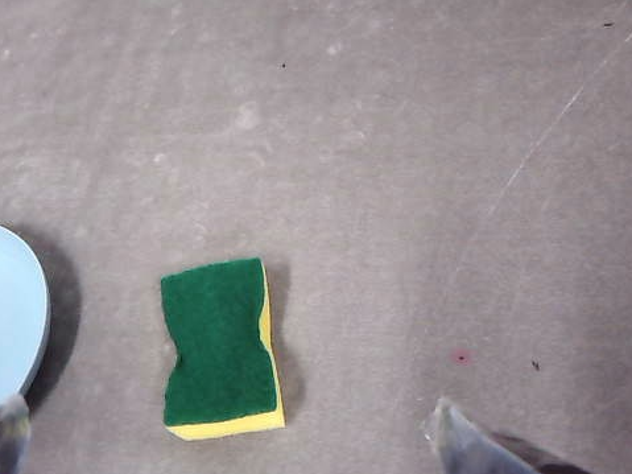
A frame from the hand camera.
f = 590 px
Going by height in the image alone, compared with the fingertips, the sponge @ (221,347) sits higher.
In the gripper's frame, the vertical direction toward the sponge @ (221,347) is down.
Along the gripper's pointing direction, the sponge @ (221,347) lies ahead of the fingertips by 19.7 cm.
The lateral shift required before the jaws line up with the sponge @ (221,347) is 0.7 cm to the left.
